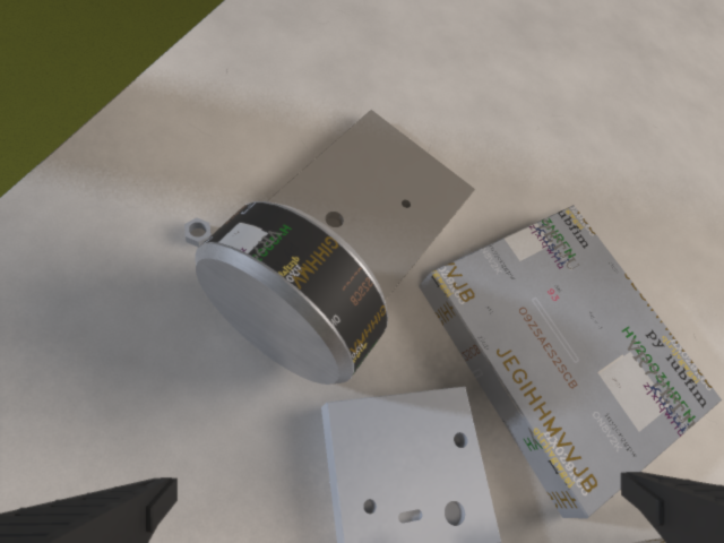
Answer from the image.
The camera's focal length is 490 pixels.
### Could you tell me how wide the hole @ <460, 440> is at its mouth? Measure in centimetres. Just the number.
0.7

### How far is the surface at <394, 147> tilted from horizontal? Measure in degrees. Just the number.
0

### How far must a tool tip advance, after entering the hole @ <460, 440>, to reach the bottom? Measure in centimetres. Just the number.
0.9

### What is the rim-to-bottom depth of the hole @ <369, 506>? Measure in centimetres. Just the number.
0.7

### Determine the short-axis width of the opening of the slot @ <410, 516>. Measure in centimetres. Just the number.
0.4

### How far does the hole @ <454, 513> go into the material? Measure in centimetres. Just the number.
0.6

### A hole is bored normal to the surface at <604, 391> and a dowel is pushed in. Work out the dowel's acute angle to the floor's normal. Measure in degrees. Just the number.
0

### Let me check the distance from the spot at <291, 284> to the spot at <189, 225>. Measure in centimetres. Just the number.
11.1

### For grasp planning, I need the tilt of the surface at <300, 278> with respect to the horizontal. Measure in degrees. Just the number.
6

